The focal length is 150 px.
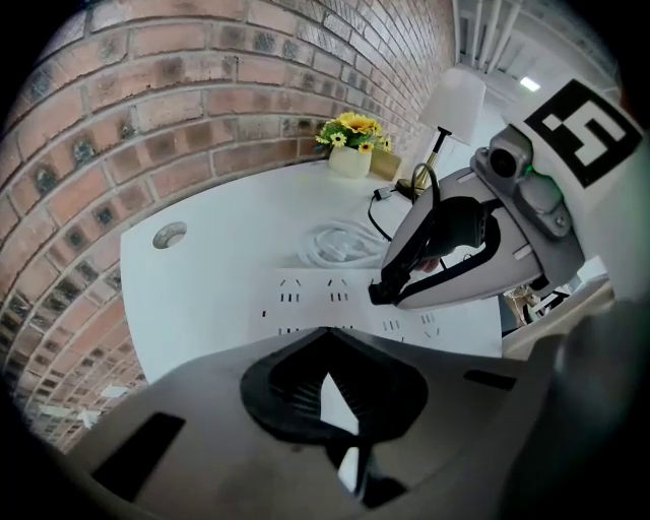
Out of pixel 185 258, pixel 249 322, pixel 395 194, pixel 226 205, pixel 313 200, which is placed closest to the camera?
pixel 249 322

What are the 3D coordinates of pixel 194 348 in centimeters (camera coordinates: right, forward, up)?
(-11.7, 9.9, -8.4)

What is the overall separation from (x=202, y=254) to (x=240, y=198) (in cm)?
13.7

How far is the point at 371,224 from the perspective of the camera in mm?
265

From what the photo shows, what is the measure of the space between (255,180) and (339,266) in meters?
0.29

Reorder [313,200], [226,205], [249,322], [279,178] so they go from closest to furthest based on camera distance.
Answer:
1. [249,322]
2. [226,205]
3. [313,200]
4. [279,178]

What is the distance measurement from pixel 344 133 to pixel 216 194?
1.036 feet

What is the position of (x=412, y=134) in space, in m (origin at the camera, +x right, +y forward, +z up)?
(0.837, 1.118, 1.153)

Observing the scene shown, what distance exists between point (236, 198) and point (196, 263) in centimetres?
15.1

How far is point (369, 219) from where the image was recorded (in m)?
0.28

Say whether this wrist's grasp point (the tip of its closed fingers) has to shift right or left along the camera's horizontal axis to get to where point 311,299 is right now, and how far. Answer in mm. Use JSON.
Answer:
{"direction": "left", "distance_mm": 21}

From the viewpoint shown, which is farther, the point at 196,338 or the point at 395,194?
the point at 395,194

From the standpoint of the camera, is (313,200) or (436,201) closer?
(436,201)

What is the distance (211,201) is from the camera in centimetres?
23.4

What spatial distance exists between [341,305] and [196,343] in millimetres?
141

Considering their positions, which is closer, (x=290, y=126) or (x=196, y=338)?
(x=196, y=338)

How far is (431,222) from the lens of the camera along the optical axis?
9.9 centimetres

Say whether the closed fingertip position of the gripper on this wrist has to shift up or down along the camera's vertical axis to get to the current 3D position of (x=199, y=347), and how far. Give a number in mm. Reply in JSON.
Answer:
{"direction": "down", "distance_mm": 30}

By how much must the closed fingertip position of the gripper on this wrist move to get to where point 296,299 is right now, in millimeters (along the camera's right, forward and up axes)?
(-36, 35, 10)

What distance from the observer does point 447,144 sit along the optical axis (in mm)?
2069

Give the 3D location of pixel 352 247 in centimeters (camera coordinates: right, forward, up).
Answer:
(3.2, 17.4, 0.9)

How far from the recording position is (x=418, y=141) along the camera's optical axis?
1.47m

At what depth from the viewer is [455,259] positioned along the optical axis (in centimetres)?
25.9

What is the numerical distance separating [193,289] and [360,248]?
0.19 m

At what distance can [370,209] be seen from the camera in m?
0.30

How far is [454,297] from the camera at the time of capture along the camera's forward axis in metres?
0.08

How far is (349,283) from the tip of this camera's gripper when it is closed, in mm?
52
